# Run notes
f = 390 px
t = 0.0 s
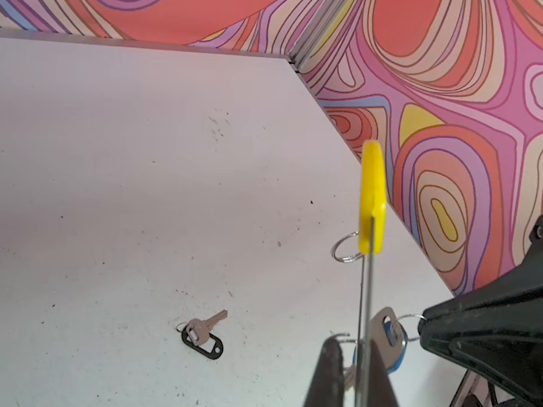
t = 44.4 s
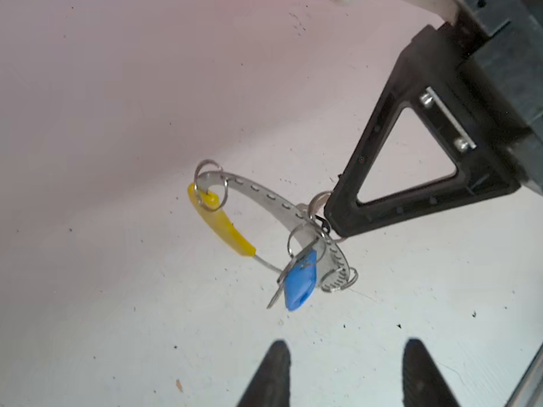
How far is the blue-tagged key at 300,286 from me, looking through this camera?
about 19.0 centimeters
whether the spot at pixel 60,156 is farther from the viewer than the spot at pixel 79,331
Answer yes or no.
yes
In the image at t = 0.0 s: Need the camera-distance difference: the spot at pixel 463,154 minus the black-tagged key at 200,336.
about 26.4 centimeters
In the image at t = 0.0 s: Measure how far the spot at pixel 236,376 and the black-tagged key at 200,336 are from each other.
about 5.7 centimeters
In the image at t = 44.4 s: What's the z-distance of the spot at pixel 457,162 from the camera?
about 14.2 centimeters
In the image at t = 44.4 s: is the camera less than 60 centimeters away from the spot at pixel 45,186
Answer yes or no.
yes
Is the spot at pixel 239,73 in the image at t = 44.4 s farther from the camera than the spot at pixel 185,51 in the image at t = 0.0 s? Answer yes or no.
no
